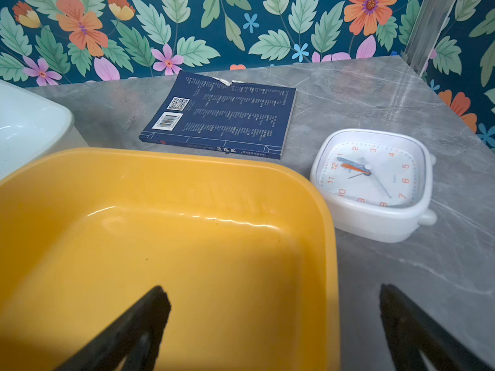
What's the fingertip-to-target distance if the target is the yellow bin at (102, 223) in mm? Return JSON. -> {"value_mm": 196}
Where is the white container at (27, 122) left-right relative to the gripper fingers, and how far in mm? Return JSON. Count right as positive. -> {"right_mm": -334}
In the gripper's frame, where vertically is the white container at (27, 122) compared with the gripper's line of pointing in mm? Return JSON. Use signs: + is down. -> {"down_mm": -16}
